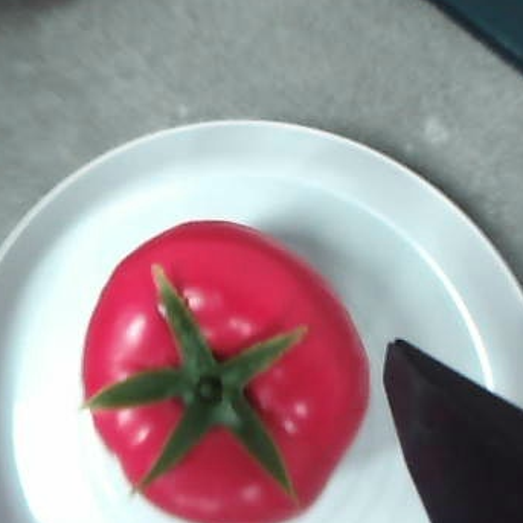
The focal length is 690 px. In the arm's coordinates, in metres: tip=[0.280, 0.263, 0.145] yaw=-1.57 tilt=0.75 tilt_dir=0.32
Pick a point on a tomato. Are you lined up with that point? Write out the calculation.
Tomato: pixel (261, 449)
Going straight down, the gripper lands at: (217, 383)
Error right in the image ~ 0.010 m
Error up in the image ~ -0.014 m
Image right, in the arm's axes = (cos(yaw), sin(yaw)) = (cos(-1.57), sin(-1.57)) = (0.001, -1.000)
Image up, in the arm's axes = (-sin(yaw), cos(yaw)) = (1.000, 0.001)
Move = error right * image right + error up * image up = 0.010 * (0.001, -1.000) + (-0.014) * (1.000, 0.001) = (-0.014, -0.010) m
Goal = tip + move = (0.280, 0.263) + (-0.014, -0.010) = (0.266, 0.253) m
Distance to move = sqrt((-0.014)**2 + (-0.010)**2) = 0.017 m
Lined up (within 0.02 m)? 0.017 < 0.02, so yes
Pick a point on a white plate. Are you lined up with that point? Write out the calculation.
White plate: pixel (37, 491)
Going straight down, the gripper lands at: (217, 383)
Error right in the image ~ -0.073 m
Error up in the image ~ -0.030 m
Image right, in the arm's axes = (cos(yaw), sin(yaw)) = (cos(-1.57), sin(-1.57)) = (0.001, -1.000)
Image up, in the arm's axes = (-sin(yaw), cos(yaw)) = (1.000, 0.001)
Move = error right * image right + error up * image up = -0.073 * (0.001, -1.000) + (-0.030) * (1.000, 0.001) = (-0.030, 0.073) m
Goal = tip + move = (0.280, 0.263) + (-0.030, 0.073) = (0.250, 0.336) m
Distance to move = sqrt((-0.030)**2 + 0.073**2) = 0.079 m
Lined up (within 0.02 m)? 0.079 >= 0.02, so no
